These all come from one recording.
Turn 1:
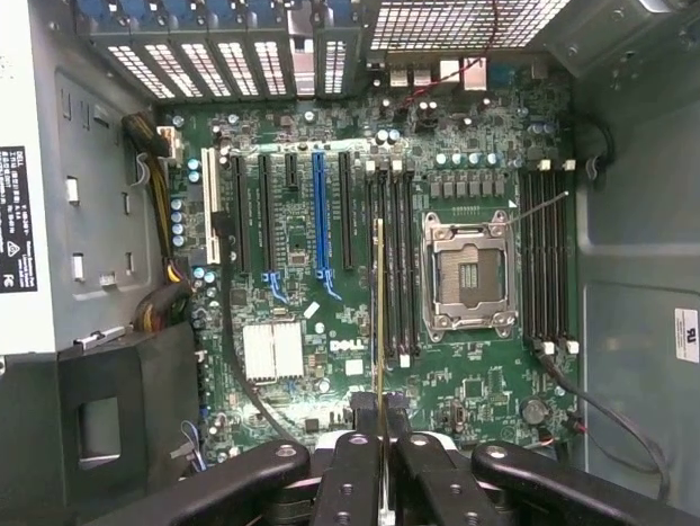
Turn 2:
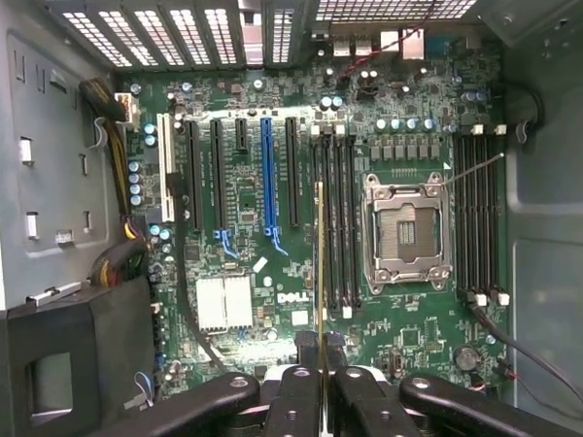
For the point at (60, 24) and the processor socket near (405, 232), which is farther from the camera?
The processor socket near (405, 232) is more distant.

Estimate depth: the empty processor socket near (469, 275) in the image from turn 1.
I'd say 35.3 cm.

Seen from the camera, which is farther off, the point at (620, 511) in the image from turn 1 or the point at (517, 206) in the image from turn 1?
Farther: the point at (517, 206) in the image from turn 1

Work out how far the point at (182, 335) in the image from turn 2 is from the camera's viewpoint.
About 32.0 cm from the camera.

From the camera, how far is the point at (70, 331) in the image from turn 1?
Its depth is about 21.0 cm.

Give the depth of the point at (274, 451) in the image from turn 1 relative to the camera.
It's 10.0 cm away.

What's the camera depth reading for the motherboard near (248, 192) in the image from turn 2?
Somewhere near 32.1 cm.

